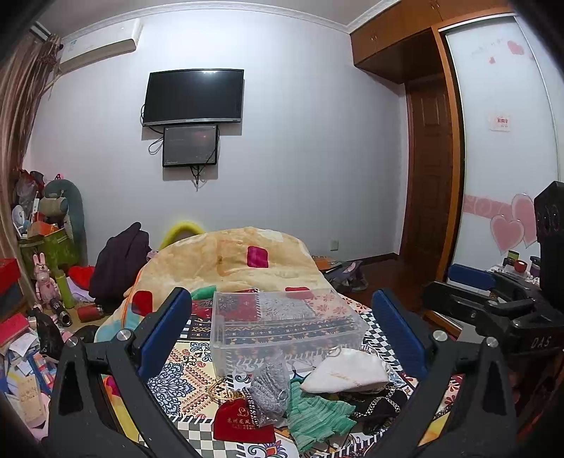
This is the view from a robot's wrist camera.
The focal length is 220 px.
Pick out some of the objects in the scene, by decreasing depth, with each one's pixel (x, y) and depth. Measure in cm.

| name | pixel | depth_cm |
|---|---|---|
| wall-mounted black television | [215, 95] | 127.3 |
| yellow blanket | [235, 260] | 79.1 |
| green cloth | [207, 292] | 60.6 |
| clear plastic box | [247, 328] | 40.4 |
| white fabric pouch | [344, 369] | 23.0 |

